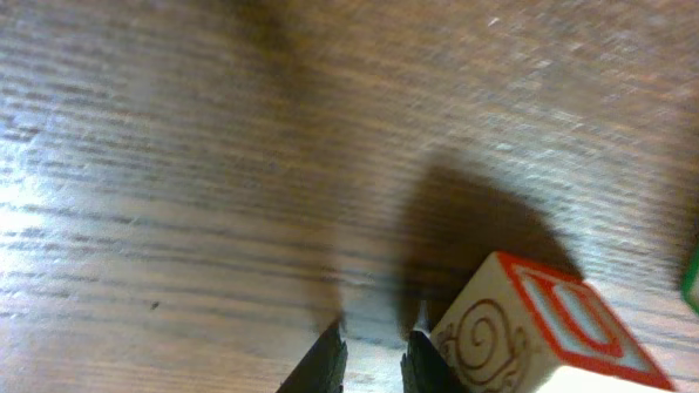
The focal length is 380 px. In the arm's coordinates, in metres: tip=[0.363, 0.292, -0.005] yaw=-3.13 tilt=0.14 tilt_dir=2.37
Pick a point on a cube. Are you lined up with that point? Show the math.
Cube: at (551, 364)
Where the gripper would land: (370, 341)
Offset right in the picture ≈ 0.029 m
Offset up in the picture ≈ 0.023 m, after correcting for the viewing angle (in raw pixels, the point is below the landing spot)
Picture right, in the arm's axes = (cos(yaw), sin(yaw)) = (cos(-3.13), sin(-3.13)) = (-1.000, -0.012)
Picture up, in the arm's axes = (-sin(yaw), cos(yaw)) = (0.012, -1.000)
Move = offset right * picture right + offset up * picture up = 0.029 * (-1.000, -0.012) + 0.023 * (0.012, -1.000) = (-0.029, -0.023) m
Target = tip + move = (0.363, 0.292) + (-0.029, -0.023) = (0.334, 0.269) m
Length of the move = sqrt((-0.029)^2 + (-0.023)^2) = 0.037 m
Lined up (within 0.02 m)? 0.037 >= 0.02, so no
